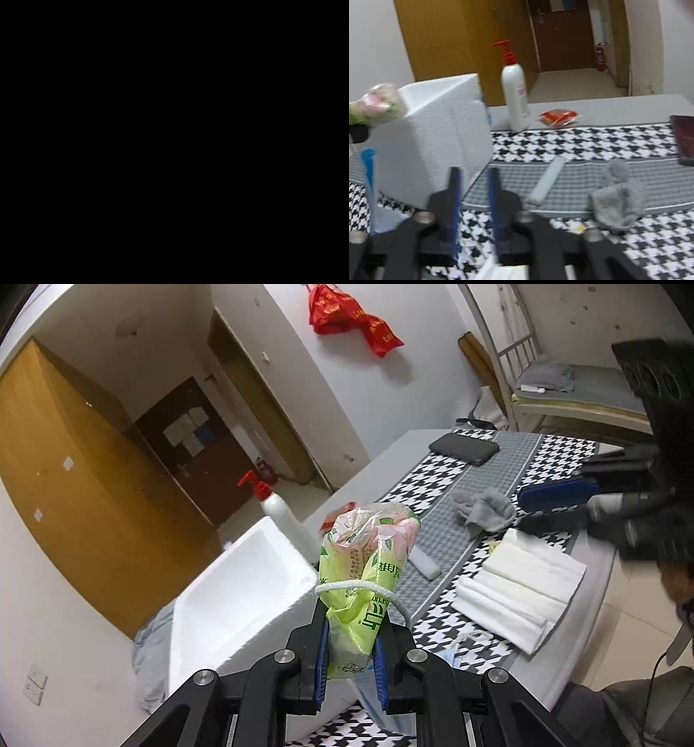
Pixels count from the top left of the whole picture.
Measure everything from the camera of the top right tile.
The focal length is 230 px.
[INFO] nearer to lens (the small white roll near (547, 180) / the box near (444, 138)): box
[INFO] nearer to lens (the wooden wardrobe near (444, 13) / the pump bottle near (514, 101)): pump bottle
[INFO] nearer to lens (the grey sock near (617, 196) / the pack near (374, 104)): pack
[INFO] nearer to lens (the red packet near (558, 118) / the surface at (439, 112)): surface at (439, 112)
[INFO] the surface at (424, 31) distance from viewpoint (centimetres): 142.8
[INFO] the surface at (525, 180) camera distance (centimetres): 35.5
